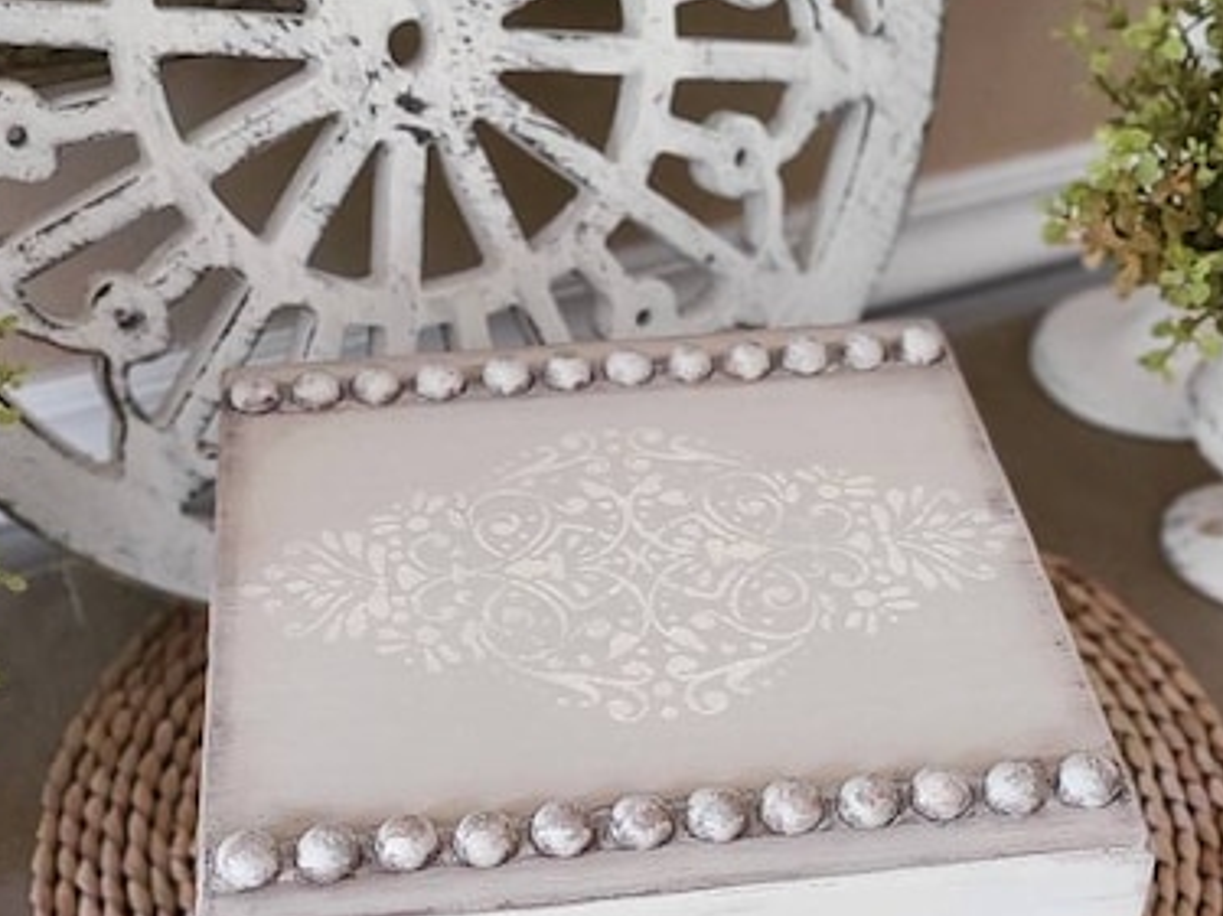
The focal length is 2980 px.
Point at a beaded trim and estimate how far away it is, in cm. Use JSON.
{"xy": [670, 823], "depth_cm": 80.3}
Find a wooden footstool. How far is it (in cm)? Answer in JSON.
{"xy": [634, 712], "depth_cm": 83.2}
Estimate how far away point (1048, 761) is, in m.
0.82
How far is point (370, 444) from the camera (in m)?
0.91
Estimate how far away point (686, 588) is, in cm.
86.5
